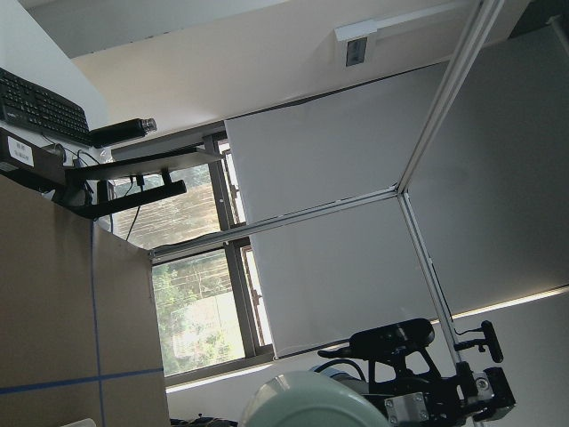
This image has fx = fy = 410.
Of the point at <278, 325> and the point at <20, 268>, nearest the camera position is the point at <20, 268>.
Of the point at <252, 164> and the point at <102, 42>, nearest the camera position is the point at <102, 42>.
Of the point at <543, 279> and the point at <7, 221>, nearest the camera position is the point at <7, 221>.
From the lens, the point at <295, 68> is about 8.9 feet away.
